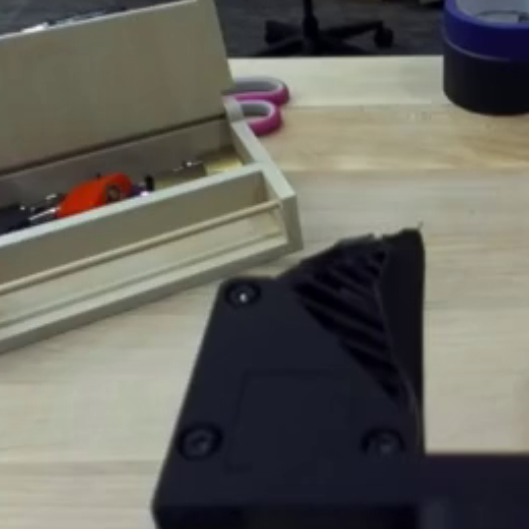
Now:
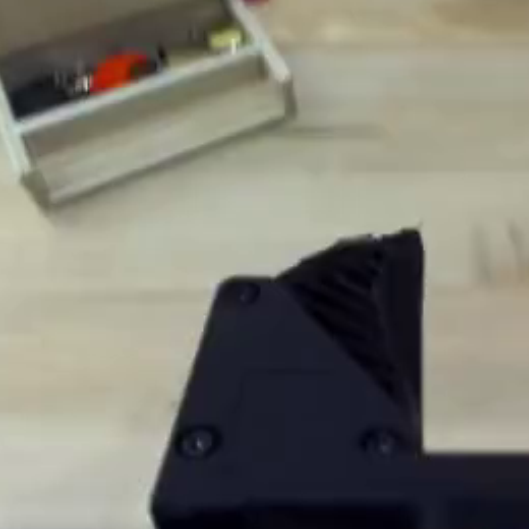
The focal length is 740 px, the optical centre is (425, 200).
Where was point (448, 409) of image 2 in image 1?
out of view
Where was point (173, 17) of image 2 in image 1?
[168, 147]
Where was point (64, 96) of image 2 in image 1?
[24, 223]
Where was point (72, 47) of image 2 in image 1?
[46, 176]
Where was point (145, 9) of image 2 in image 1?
[134, 131]
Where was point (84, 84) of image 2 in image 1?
[50, 211]
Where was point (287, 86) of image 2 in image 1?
[290, 208]
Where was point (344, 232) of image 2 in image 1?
hidden
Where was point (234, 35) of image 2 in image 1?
[234, 163]
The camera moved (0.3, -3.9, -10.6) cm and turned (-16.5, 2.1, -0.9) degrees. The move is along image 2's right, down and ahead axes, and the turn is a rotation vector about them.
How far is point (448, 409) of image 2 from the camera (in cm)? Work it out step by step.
In image 1: out of view, so can't triangulate
Estimated depth ≈ 41.6 cm
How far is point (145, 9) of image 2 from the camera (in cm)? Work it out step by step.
In image 1: (134, 131)
Lens distortion: small
Without the rotation = (134, 131) rotated by (16.5, -2.1, 0.9) degrees = (82, -105)
Shift in y = -105 - 9 = -114 px
Pixels from centre = -105 - 200 = -305 px
Depth = (focal length * move down - pixels from centre * move ahead) / shift = (740 * (-3.9) - (-305) * (-10.6)) / (-114) = (-2886 - 3233) / (-114) = -6119 / (-114) = 53.7 cm
